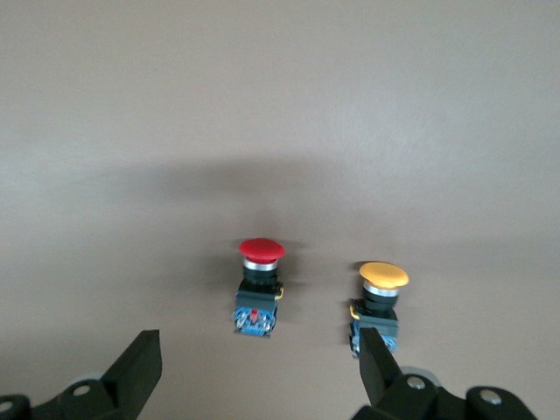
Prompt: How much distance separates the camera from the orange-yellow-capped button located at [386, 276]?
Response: 27.2cm.

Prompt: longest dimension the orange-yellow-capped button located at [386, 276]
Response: 3.9cm.

